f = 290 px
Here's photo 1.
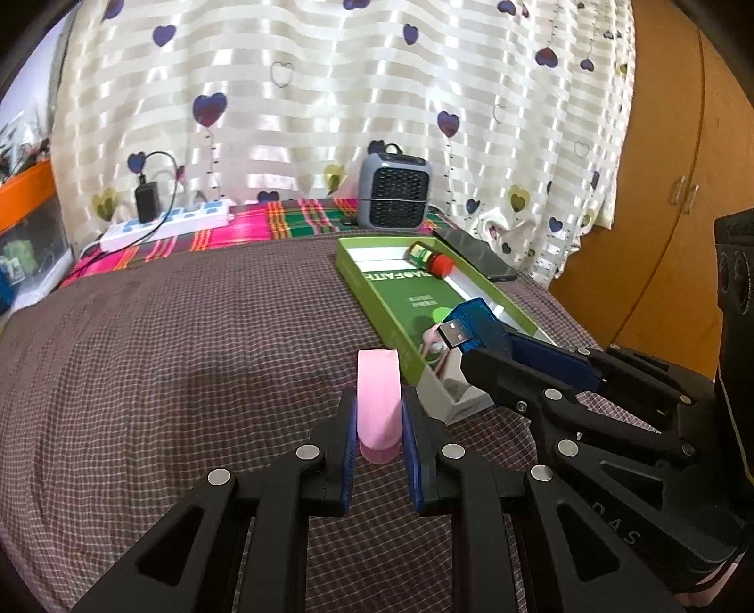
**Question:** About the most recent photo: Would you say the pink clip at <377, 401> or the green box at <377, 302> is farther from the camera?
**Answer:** the green box

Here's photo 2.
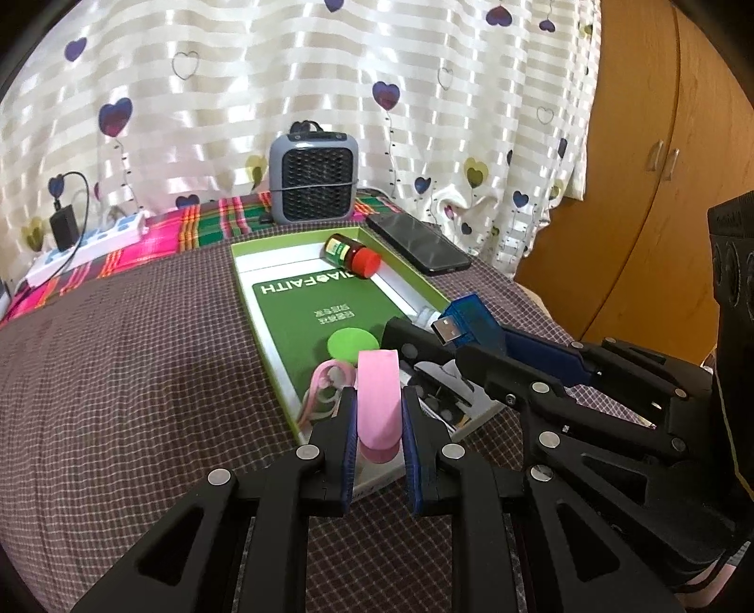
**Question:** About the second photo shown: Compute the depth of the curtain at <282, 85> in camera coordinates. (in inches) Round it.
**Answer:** 13 inches

